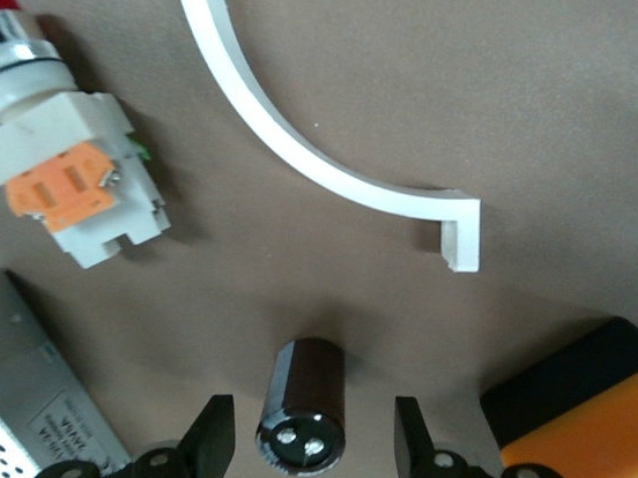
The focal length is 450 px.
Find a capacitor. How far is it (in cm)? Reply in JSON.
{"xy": [303, 408], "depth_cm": 14.5}
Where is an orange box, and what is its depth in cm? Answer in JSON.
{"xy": [614, 434], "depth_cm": 14.7}
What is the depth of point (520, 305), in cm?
17.9
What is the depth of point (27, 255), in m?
0.17
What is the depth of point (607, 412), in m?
0.15
